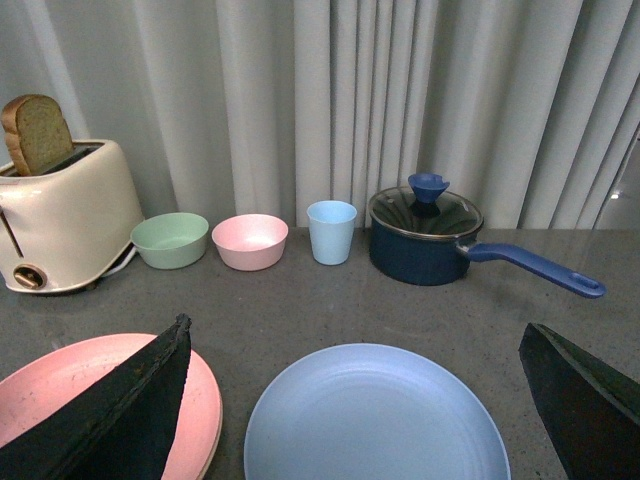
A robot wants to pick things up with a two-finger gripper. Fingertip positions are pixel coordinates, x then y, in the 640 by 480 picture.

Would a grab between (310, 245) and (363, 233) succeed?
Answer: No

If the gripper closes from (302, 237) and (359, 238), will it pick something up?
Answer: Yes

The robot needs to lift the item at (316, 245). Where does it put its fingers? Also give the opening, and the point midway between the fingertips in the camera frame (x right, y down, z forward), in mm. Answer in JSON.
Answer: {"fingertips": [[304, 238], [359, 238]], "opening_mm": 82, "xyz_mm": [17, -10, 592]}

